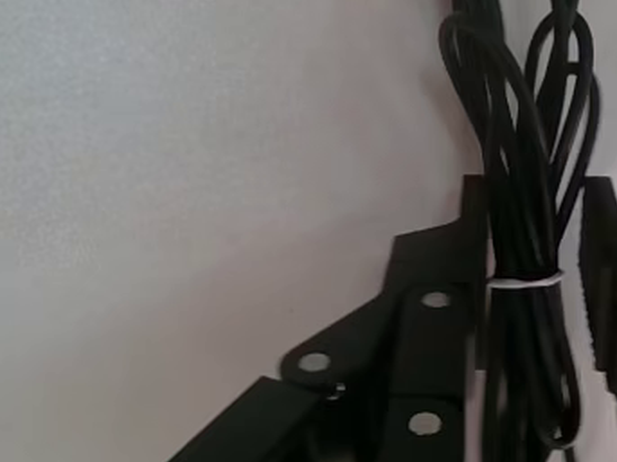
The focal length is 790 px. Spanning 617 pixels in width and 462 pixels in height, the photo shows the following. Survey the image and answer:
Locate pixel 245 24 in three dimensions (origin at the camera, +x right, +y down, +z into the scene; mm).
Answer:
(-15, -51, 200)

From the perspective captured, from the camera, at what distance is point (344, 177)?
20.3 centimetres

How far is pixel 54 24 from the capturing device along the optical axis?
197 millimetres

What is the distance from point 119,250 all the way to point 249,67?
0.05 m

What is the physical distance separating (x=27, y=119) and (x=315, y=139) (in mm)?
65

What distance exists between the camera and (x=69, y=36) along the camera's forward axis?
0.647ft

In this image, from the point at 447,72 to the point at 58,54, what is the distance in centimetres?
9.3

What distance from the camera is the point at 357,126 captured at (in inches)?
7.98

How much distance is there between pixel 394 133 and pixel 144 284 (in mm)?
71

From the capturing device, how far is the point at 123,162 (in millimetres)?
199

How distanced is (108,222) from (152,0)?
2.11 inches

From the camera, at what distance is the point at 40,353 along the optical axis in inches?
7.81

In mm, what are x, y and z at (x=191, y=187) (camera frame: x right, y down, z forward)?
(-27, -11, 200)

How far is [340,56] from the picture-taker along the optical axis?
0.662ft

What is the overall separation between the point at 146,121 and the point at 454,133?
7.6cm

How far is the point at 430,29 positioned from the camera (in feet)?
0.67

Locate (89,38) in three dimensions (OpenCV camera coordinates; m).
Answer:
(-0.050, -0.045, 0.197)

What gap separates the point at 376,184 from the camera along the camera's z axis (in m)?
0.20
